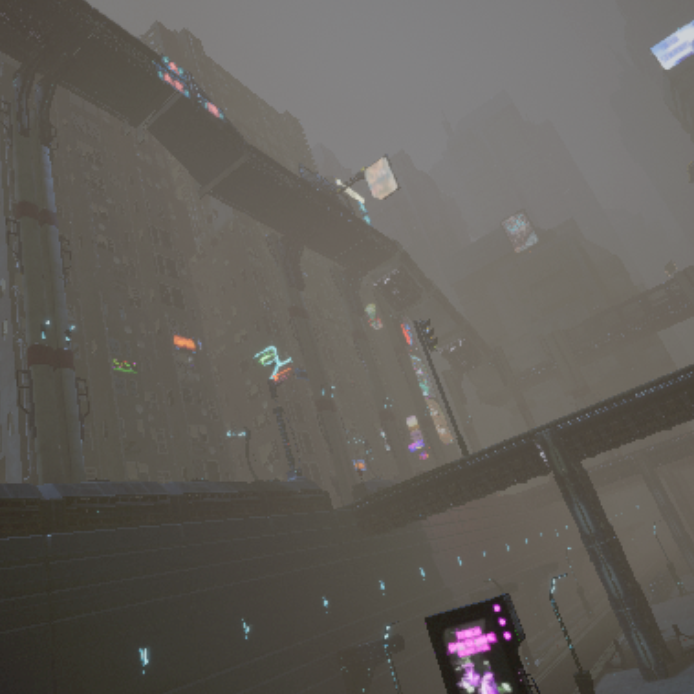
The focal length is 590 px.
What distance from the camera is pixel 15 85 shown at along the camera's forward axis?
114 ft

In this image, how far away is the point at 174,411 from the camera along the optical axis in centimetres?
4260

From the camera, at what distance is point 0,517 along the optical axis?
1958 centimetres

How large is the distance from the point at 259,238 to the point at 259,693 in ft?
166

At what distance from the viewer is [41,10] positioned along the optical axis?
32.4 m

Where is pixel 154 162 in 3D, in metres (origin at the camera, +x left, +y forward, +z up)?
(18.16, 54.04, 17.45)

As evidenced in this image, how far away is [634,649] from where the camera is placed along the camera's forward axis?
27.9m

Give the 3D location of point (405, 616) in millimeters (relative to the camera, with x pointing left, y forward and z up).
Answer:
(-3472, 36192, -16315)

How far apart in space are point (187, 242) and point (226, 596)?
3767 cm

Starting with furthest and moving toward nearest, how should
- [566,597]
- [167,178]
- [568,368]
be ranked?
[568,368], [566,597], [167,178]

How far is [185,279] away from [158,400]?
13296mm

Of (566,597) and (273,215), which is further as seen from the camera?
(566,597)

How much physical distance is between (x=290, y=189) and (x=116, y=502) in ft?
105

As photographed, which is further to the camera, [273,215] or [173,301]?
[273,215]

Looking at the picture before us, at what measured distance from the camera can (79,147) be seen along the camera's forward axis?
149ft

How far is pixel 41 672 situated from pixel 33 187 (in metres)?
25.5

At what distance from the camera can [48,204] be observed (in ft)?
108

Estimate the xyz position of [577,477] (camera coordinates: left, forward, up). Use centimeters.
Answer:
(-1173, 3055, -659)

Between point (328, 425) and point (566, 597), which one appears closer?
point (328, 425)

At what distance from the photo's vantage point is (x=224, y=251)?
61.3m

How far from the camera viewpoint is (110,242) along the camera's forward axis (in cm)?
4436

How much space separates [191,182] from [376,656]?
5435 cm

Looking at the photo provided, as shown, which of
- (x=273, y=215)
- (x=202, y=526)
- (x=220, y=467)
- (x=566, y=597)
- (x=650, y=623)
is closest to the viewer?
(x=202, y=526)
